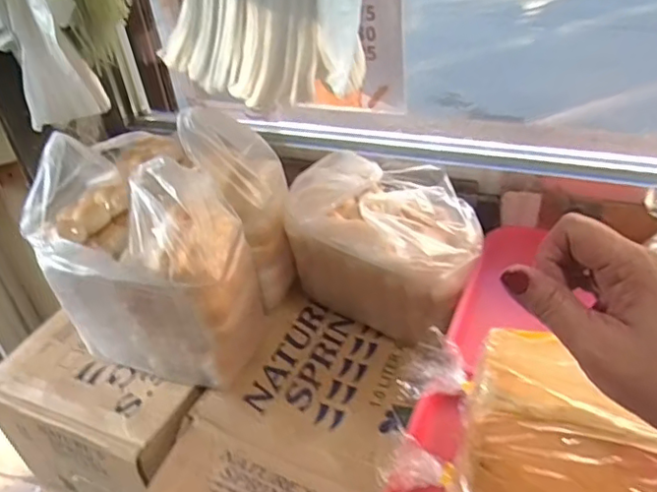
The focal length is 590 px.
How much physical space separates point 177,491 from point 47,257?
331 mm

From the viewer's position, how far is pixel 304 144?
3.170ft

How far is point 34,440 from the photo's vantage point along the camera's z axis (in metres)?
0.854

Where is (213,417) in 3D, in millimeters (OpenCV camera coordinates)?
(-149, 224, 769)

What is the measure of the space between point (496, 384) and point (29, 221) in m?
0.577

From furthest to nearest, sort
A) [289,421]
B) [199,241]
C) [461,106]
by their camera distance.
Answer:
[461,106], [289,421], [199,241]

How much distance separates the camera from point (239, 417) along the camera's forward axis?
30.41 inches

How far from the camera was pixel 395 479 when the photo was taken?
55.7cm

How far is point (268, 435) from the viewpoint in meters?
0.758

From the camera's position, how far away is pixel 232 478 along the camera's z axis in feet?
2.322

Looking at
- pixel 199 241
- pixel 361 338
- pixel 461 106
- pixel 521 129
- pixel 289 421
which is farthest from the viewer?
pixel 461 106

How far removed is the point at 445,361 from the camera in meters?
0.626

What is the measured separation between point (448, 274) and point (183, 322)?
1.116 feet

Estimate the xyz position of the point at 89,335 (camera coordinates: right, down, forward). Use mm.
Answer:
(-330, 123, 816)

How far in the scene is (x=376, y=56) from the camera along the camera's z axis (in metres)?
0.834

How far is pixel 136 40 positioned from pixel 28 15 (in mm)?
246

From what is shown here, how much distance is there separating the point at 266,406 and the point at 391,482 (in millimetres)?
276

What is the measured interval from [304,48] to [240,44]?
7.5cm

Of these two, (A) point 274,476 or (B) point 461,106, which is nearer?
(A) point 274,476

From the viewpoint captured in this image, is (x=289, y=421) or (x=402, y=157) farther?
(x=402, y=157)

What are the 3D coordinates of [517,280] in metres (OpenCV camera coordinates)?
(0.096, 0.018, 0.298)

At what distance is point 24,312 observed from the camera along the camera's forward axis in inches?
45.62

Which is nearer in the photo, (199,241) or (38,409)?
(199,241)
